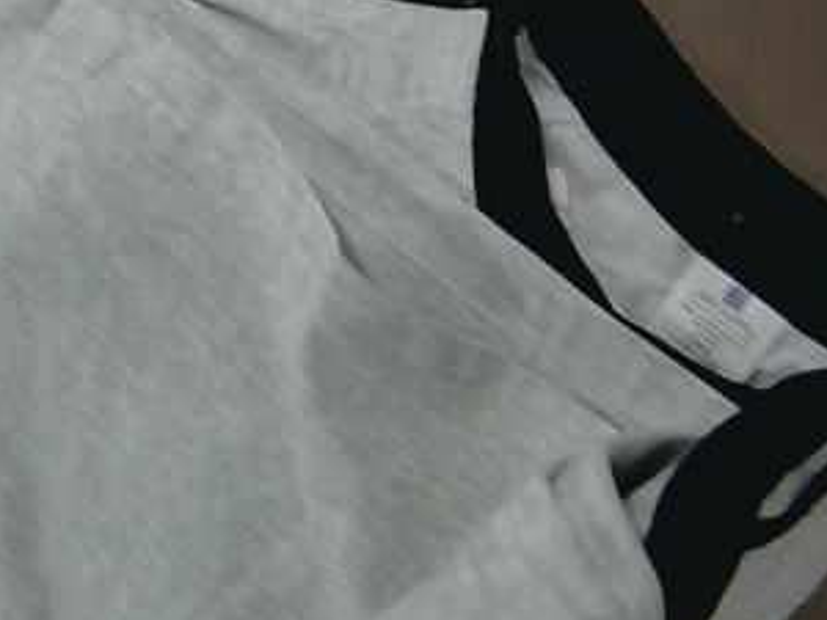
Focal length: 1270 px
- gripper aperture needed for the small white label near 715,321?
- Around 2.6 centimetres.
